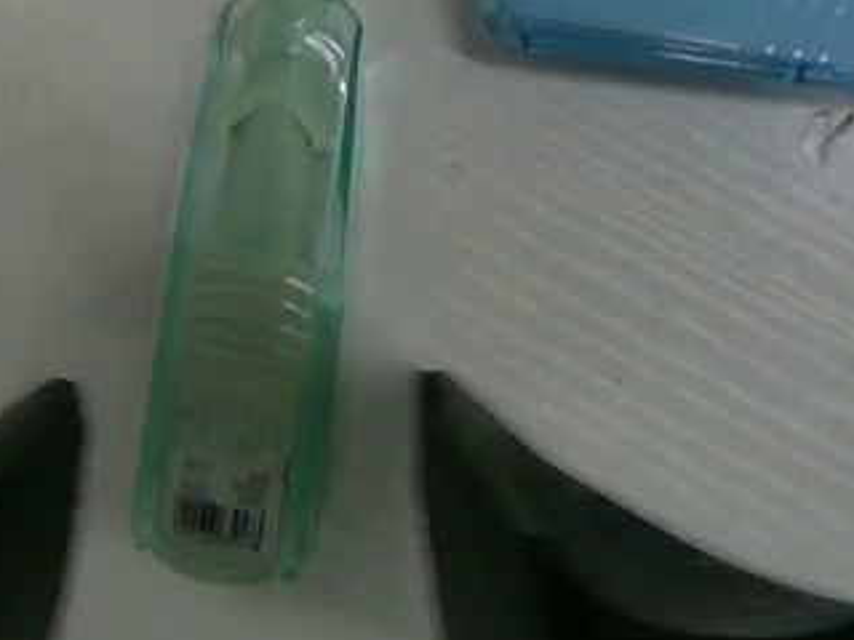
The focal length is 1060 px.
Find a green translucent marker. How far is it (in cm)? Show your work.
Location: (236, 460)
Edges: (169, 267), (344, 291)
Span in the image = √((344 - 169)² + (291 - 267)²) = 177 px
Physical span ≈ 2.4 cm
Depth = focal length × physical span / span in the image = 1060 × 2.4 / 177 = 14.4 cm
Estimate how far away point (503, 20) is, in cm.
13.4
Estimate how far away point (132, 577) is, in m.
0.17
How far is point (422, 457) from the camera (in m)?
0.15
